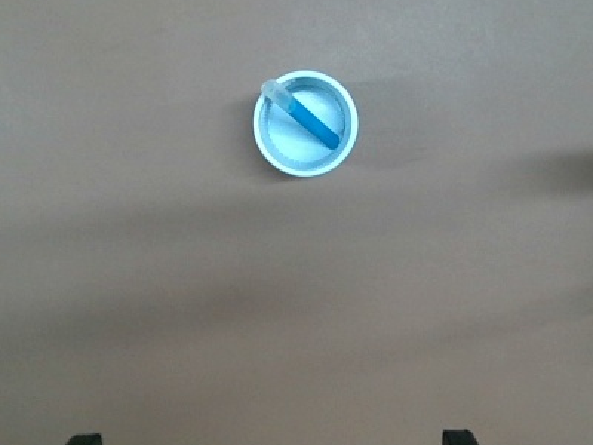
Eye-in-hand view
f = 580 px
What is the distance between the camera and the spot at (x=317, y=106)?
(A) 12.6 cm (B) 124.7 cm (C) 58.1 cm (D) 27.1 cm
C
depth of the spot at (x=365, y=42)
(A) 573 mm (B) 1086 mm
A
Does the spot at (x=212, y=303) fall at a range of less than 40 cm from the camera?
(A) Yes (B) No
B
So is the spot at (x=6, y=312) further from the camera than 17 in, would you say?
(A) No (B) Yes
B
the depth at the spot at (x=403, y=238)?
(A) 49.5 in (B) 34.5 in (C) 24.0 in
C
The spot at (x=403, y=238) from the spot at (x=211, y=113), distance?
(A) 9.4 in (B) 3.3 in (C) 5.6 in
A
